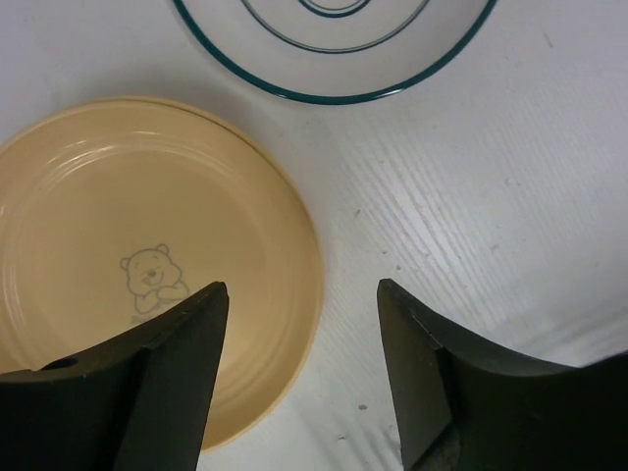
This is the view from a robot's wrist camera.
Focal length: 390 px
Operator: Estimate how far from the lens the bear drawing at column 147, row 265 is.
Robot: 23.3 cm
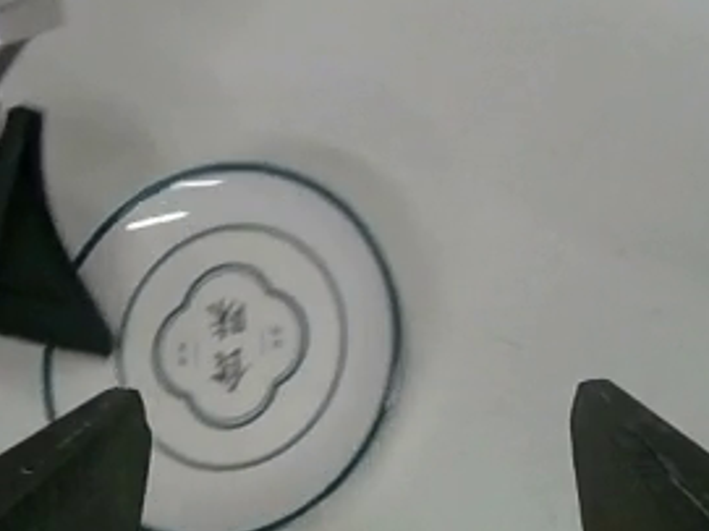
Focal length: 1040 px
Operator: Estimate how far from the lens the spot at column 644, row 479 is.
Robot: 10.5 cm
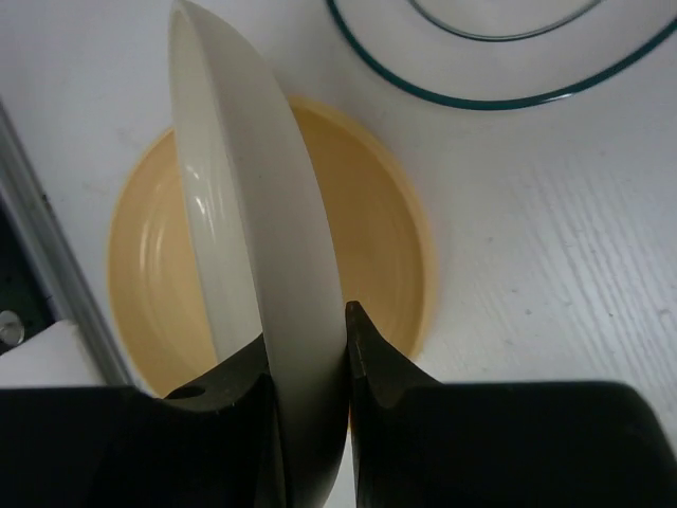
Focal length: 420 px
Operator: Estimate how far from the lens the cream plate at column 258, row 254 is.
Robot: 8.0 cm
